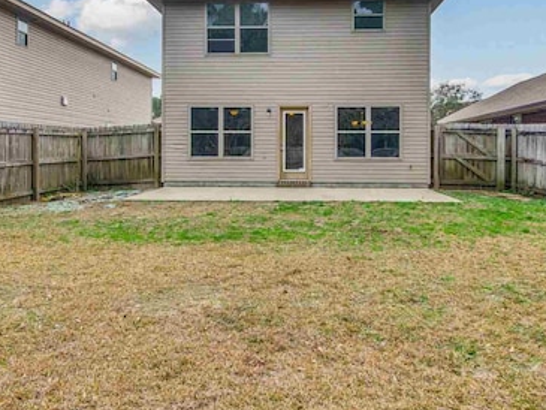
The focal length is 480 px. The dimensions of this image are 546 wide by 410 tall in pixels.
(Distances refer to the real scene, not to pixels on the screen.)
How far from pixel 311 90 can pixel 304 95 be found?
23 cm

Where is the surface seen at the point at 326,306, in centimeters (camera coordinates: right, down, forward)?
(42, 78, 372)

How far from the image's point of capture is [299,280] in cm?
441

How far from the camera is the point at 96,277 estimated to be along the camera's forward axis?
4.57m

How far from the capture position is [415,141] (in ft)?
40.7

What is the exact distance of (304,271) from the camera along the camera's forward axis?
4.71 m

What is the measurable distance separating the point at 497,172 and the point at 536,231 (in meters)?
6.36

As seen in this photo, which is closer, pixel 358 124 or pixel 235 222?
pixel 235 222

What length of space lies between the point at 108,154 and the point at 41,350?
10.9 meters

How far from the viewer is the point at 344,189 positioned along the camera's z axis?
40.2ft

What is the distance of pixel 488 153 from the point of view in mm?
12684

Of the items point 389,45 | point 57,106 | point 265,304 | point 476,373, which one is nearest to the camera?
point 476,373

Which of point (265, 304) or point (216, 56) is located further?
point (216, 56)

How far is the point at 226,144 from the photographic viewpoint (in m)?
12.7

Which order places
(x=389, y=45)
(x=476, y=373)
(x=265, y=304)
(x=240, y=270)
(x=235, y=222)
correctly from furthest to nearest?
(x=389, y=45)
(x=235, y=222)
(x=240, y=270)
(x=265, y=304)
(x=476, y=373)

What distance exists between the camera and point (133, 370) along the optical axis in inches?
106

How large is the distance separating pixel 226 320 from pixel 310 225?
12.9ft

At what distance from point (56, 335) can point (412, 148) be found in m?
10.8

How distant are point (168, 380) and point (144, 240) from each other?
12.8 ft

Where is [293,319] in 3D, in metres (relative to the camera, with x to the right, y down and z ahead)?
(0.16, 0.82, 3.45)

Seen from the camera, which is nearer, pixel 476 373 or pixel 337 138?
pixel 476 373

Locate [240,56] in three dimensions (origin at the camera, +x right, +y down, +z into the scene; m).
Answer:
(-0.86, -3.96, 12.54)

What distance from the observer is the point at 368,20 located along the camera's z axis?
12.3 m
